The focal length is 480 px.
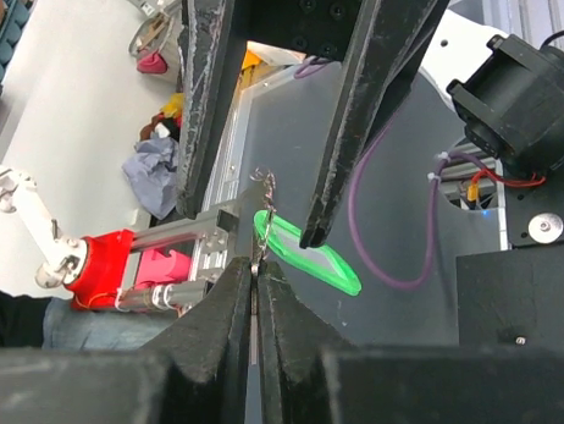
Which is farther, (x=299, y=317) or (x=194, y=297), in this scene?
(x=194, y=297)

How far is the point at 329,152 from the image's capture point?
11.3cm

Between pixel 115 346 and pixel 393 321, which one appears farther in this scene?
pixel 115 346

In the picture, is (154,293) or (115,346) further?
(115,346)

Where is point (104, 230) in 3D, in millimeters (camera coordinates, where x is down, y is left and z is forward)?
(89, 868, 2315)

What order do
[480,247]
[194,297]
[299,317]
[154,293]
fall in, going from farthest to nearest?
[154,293], [194,297], [480,247], [299,317]

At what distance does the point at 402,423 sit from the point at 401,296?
52.3 cm

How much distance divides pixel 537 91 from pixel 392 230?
0.240 meters

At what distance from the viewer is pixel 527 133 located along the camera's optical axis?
385 mm

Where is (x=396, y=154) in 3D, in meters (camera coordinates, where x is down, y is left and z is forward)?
(-0.073, -0.144, 0.612)

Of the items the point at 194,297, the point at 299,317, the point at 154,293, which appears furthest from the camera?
the point at 154,293

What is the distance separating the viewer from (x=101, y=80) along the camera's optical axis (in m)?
2.480

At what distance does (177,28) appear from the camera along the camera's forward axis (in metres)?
2.502

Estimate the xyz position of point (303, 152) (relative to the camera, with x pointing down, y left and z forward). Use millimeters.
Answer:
(-90, -32, 729)

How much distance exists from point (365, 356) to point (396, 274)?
531 mm

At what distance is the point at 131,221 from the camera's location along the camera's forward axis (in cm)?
242.9

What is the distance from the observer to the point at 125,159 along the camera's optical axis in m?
2.479

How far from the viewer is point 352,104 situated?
110mm

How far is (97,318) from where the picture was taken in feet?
3.018

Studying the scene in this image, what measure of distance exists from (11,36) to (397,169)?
7.455ft

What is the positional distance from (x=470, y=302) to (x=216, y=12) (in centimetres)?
43.9

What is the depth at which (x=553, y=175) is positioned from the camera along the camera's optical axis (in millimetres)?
465

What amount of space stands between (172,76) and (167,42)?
224 millimetres
